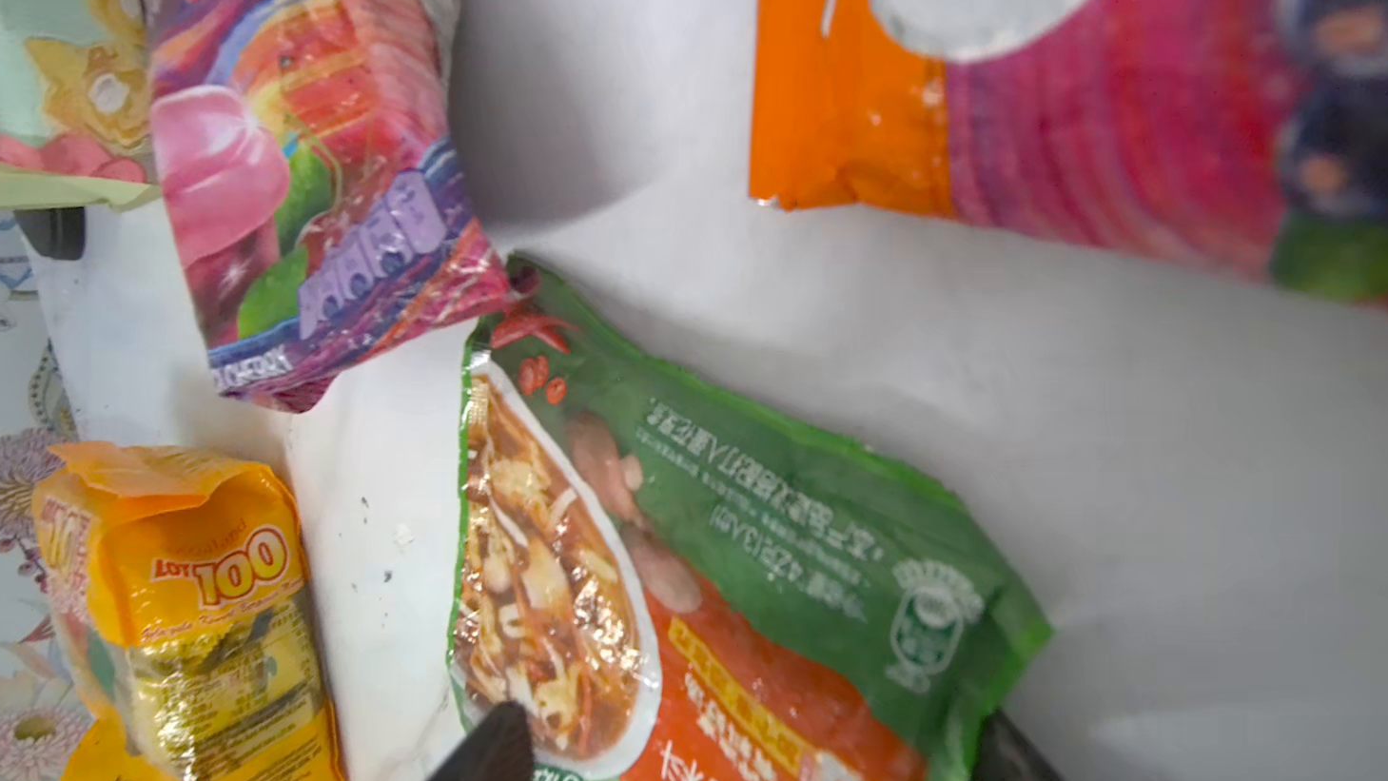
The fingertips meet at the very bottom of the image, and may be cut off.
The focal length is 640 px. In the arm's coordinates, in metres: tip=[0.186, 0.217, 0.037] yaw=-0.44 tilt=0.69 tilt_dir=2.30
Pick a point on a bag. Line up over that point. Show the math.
Bag: pixel (205, 766)
Spot straight below the gripper: (729, 738)
Gap right in the picture ≈ -0.213 m
Gap up in the picture ≈ -0.104 m
Picture right, in the arm's axes = (cos(yaw), sin(yaw)) = (cos(-0.44), sin(-0.44)) = (0.905, -0.426)
Picture up, in the arm's axes = (-sin(yaw), cos(yaw)) = (0.426, 0.905)
Move = gap right × picture right + gap up × picture up = -0.213 × (0.905, -0.426) + (-0.104) × (0.426, 0.905) = (-0.237, -0.003) m
Target = tip + move = (0.186, 0.217) + (-0.237, -0.003) = (-0.051, 0.214) m
Distance to move = √((-0.237)² + (-0.003)²) = 0.237 m
Lined up before the move (within 0.02 m)? 0.237 ≥ 0.02, so no
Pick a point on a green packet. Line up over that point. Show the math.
Green packet: pixel (637, 524)
Spot straight below the gripper: (729, 738)
Gap right in the picture ≈ -0.021 m
Gap up in the picture ≈ 0.026 m
Picture right, in the arm's axes = (cos(yaw), sin(yaw)) = (cos(-0.44), sin(-0.44)) = (0.905, -0.426)
Picture up, in the arm's axes = (-sin(yaw), cos(yaw)) = (0.426, 0.905)
Move = gap right × picture right + gap up × picture up = -0.021 × (0.905, -0.426) + 0.026 × (0.426, 0.905) = (-0.008, 0.032) m
Target = tip + move = (0.186, 0.217) + (-0.008, 0.032) = (0.178, 0.249) m
Distance to move = √((-0.008)² + 0.032²) = 0.033 m
Lined up before the move (within 0.02 m)? 0.033 ≥ 0.02, so no
